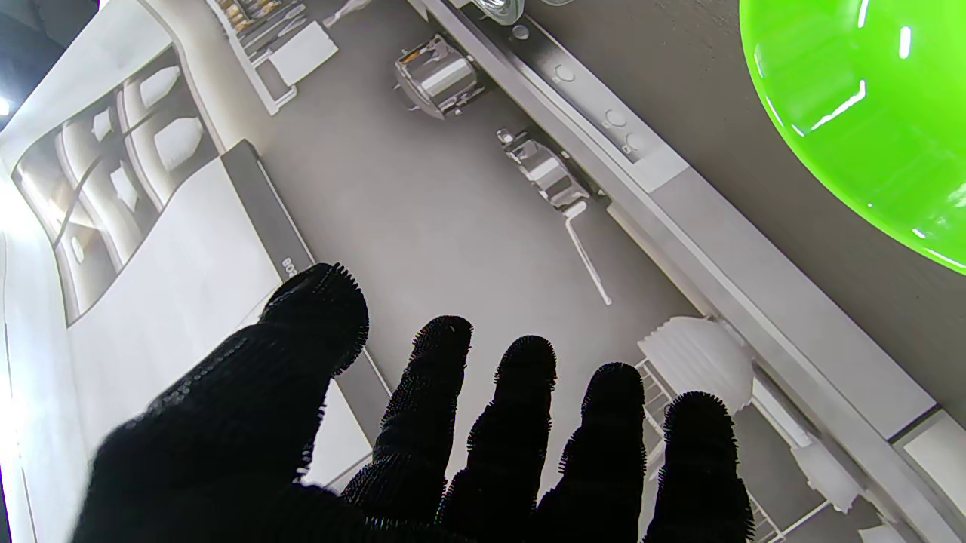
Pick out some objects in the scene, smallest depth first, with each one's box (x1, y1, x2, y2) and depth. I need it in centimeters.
- green bowl: [740, 0, 966, 274], 18.2 cm
- metal pot: [497, 129, 612, 306], 50.7 cm
- metal pot: [395, 35, 485, 119], 59.0 cm

